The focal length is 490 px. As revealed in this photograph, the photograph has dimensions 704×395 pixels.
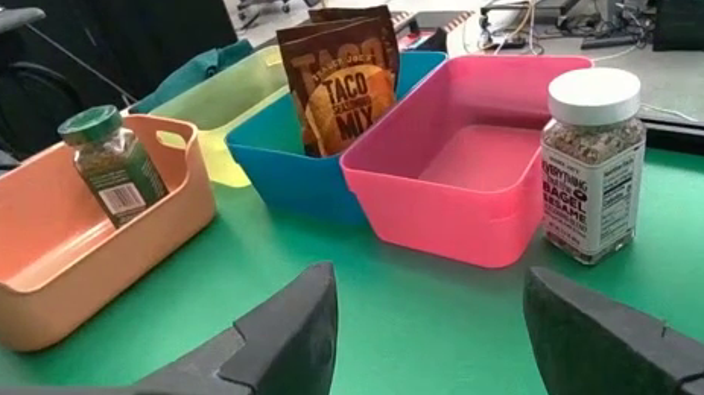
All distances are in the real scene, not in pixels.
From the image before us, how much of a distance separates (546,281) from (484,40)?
3184 mm

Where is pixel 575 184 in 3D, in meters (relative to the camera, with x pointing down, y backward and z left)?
(-0.007, -0.265, -0.124)

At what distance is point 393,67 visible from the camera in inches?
16.53

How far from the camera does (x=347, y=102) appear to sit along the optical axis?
40.7 cm

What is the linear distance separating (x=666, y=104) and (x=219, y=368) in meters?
2.32

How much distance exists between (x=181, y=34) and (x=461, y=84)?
6.552 feet

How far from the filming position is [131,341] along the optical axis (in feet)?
1.14

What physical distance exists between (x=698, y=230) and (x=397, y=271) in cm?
19.1

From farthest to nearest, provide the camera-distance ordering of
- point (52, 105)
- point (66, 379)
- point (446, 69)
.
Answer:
point (52, 105) → point (446, 69) → point (66, 379)

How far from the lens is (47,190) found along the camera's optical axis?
451mm

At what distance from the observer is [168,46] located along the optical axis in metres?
2.17

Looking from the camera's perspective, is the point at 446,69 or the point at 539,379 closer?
the point at 539,379

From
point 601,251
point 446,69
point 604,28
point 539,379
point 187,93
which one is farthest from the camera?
point 604,28

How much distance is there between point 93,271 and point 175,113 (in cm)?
21.7

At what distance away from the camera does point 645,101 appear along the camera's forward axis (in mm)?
2010

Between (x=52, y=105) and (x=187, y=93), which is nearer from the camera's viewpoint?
(x=187, y=93)

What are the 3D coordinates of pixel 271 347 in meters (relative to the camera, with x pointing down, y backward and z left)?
(0.021, -0.070, 0.011)

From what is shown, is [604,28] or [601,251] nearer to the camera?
[601,251]

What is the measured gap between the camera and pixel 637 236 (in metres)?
0.30

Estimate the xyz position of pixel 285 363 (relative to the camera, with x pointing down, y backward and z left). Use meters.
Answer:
(0.024, -0.072, 0.009)

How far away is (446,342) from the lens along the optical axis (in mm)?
275

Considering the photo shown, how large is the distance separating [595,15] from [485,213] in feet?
10.09

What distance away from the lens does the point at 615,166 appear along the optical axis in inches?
9.95
